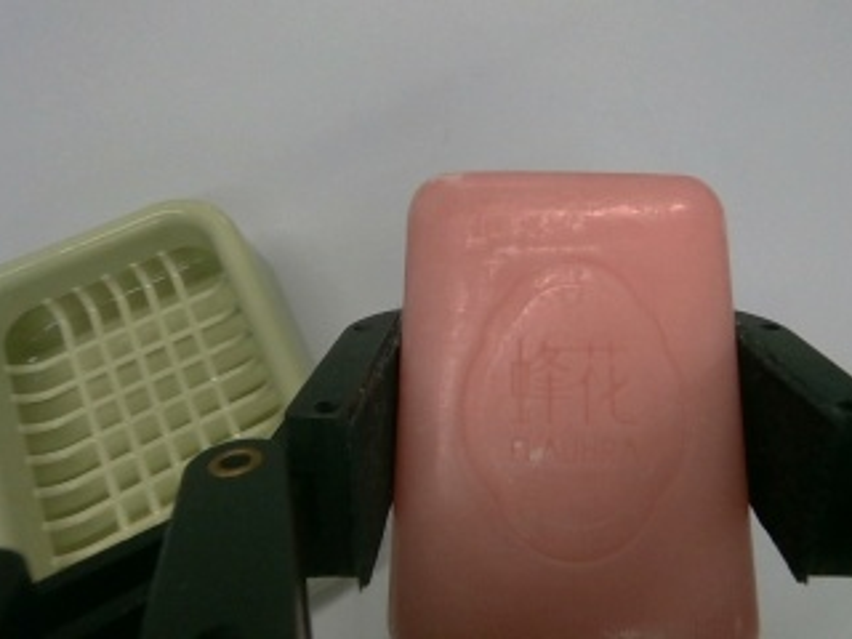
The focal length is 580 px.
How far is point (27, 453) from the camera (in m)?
0.16
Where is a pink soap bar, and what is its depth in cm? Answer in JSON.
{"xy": [571, 536], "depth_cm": 7.6}
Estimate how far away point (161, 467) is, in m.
0.16
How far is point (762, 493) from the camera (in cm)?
8.1
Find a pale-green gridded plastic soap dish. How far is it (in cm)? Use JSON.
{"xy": [123, 352], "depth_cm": 17.4}
